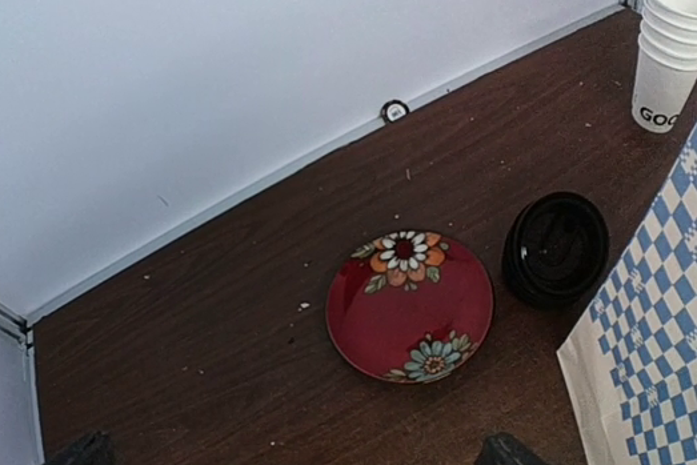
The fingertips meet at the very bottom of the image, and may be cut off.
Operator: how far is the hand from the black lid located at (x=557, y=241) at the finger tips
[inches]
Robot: 13.1 inches
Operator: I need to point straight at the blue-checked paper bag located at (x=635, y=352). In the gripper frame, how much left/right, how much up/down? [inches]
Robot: Right 7.5 inches and down 2.2 inches
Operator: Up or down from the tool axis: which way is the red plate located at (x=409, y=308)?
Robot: Down
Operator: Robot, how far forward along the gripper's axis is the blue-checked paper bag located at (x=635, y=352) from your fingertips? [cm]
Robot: 8.9 centimetres
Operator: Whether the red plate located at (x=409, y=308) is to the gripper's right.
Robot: Yep
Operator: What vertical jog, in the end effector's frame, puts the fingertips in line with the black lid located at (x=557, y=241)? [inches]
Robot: Down 2.4 inches
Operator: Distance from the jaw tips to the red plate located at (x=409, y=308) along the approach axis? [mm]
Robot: 279 millimetres
